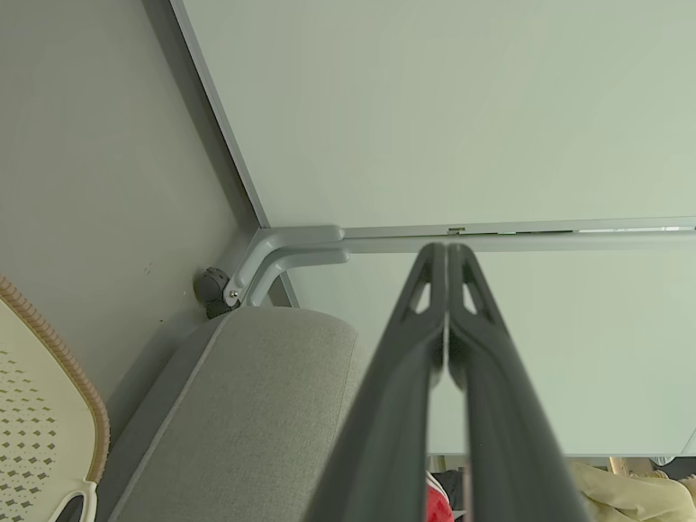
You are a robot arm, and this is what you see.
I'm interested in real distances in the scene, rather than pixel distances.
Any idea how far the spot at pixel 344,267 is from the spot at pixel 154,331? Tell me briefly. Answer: About 40.8 cm, straight-line.
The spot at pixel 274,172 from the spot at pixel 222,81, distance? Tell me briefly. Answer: I'd say 18.8 cm.
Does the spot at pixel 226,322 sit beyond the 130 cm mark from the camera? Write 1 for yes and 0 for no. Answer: 0
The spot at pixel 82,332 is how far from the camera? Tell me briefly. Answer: The spot at pixel 82,332 sits about 66.2 cm away.
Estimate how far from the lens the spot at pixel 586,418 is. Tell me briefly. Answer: Roughly 133.0 cm.
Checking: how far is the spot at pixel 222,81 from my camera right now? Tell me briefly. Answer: I'd say 79.3 cm.
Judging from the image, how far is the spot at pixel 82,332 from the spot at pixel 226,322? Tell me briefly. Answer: Best guess: 19.5 cm.
